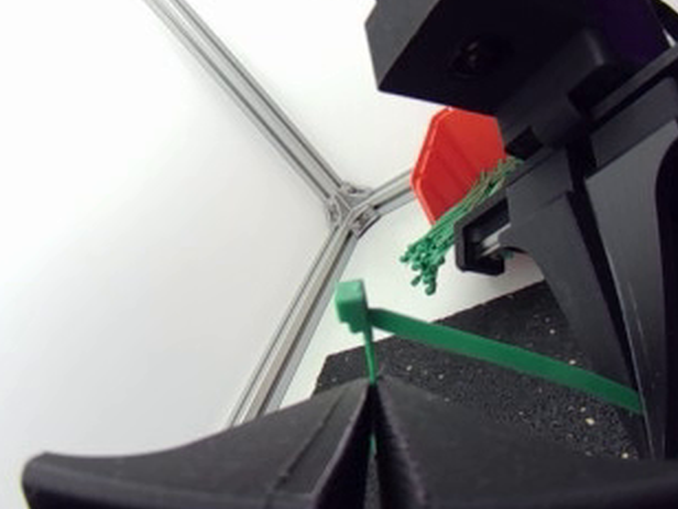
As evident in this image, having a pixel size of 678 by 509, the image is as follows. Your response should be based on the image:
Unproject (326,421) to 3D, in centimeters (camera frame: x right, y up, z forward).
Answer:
(-0.2, -2.7, 7.8)

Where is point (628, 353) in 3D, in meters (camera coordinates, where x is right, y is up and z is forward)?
(0.082, -0.029, 0.124)

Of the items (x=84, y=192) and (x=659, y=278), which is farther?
(x=84, y=192)

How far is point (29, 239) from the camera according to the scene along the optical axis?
51.1cm

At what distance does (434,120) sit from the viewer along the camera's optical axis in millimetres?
649

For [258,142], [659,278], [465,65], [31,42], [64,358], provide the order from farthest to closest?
[258,142]
[31,42]
[64,358]
[465,65]
[659,278]

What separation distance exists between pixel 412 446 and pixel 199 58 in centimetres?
87.2

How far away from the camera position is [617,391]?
0.394 feet

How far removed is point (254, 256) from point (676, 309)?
0.69m

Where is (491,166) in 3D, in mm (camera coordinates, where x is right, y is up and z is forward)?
(210, 122, 658)

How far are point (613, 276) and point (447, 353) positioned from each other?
338 mm

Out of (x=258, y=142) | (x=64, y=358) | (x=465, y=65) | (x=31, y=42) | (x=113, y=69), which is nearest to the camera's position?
(x=465, y=65)

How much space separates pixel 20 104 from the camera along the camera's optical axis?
0.55m

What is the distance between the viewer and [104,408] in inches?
19.99

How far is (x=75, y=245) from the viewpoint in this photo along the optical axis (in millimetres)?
555

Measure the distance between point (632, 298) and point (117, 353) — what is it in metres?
0.56

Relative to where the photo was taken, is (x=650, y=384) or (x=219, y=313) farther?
(x=219, y=313)

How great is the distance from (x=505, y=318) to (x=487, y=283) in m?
0.08

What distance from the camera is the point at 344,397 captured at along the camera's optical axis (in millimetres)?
94

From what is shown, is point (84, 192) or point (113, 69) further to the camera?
point (113, 69)

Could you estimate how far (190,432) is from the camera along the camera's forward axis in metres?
0.57

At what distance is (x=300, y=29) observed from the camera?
0.76 metres

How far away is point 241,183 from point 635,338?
73.0cm
